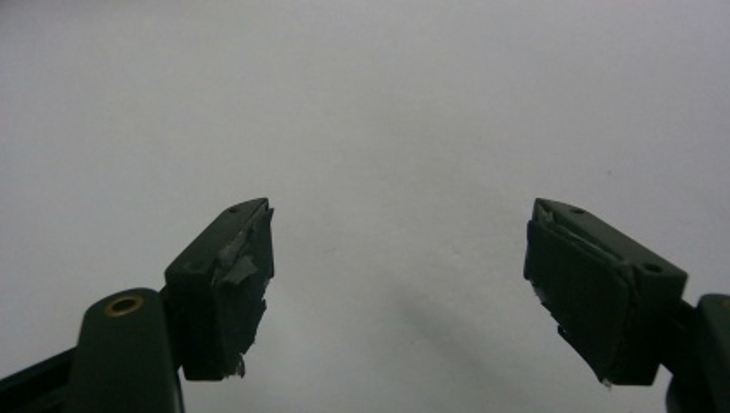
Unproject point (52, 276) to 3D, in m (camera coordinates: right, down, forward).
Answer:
(-0.141, 0.032, 0.168)

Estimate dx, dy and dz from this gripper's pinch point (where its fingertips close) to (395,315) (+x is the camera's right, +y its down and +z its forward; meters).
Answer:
(0.004, 0.038, 0.038)

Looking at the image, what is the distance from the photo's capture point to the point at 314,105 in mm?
208

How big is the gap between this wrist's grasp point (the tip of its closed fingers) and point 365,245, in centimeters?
5.5

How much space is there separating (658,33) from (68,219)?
1.107 ft

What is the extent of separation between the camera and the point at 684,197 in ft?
0.548

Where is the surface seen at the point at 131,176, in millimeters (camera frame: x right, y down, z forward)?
(-120, -15, 192)

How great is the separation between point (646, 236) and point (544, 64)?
4.30 inches

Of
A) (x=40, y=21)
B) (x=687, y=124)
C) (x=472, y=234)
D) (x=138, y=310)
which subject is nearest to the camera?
(x=138, y=310)

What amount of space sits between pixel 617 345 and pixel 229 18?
27.5 centimetres

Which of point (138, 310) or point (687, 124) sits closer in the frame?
point (138, 310)

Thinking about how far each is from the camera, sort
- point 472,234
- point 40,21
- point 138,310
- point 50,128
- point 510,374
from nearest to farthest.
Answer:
1. point 138,310
2. point 510,374
3. point 472,234
4. point 50,128
5. point 40,21

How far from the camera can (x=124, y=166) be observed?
196mm

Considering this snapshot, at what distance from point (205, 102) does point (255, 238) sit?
15.8 cm

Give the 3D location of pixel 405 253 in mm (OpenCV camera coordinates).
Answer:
(18, 21, 163)

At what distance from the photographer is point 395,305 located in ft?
0.500

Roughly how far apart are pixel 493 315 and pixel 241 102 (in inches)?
6.73

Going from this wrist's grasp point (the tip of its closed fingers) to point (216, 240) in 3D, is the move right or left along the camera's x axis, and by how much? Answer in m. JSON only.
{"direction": "left", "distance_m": 0.039}

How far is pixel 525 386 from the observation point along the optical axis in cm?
13.5

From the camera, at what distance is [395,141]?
0.630 feet

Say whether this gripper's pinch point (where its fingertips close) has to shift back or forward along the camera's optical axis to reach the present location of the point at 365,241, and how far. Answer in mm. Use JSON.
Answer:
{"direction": "forward", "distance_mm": 54}

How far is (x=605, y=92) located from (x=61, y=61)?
0.329 metres

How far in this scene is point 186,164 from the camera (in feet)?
0.634

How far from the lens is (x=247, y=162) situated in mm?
192

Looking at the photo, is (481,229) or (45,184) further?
(45,184)

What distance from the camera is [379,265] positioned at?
161mm
